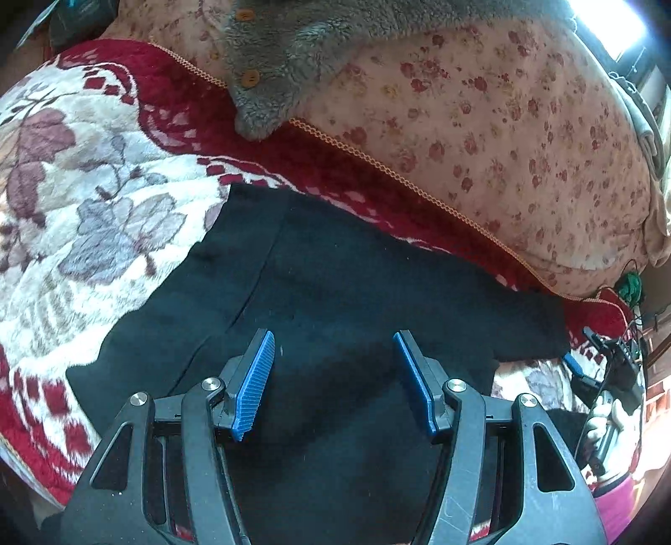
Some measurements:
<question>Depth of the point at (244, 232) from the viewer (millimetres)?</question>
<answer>The camera is 197mm from the point at (244, 232).</answer>
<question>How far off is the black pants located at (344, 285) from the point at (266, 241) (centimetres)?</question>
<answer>About 6.9cm, straight-line.</answer>
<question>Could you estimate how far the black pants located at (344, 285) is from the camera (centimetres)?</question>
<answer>It's about 19.1cm away.</answer>
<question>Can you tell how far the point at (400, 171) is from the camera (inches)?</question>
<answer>Looks like 13.2in.</answer>
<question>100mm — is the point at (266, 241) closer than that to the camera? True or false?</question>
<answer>false</answer>
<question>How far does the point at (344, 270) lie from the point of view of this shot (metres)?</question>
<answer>It's about 0.199m away.</answer>
